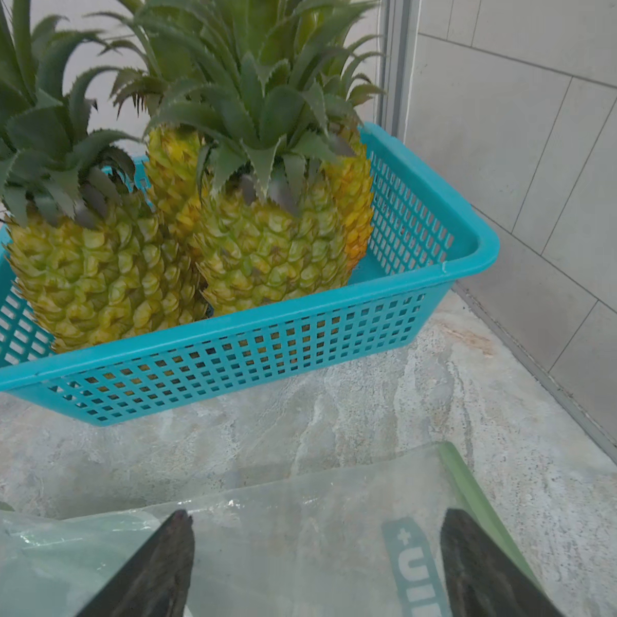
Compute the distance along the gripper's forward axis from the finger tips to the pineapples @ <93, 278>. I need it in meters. 0.133 meters
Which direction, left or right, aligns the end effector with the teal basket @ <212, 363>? left
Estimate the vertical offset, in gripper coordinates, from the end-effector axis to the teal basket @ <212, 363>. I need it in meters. down 0.041 meters
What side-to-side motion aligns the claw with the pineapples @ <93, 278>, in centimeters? left 13.5 centimeters
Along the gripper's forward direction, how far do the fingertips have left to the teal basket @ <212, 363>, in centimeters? 14.2 centimeters
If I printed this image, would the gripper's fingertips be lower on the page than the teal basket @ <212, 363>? yes
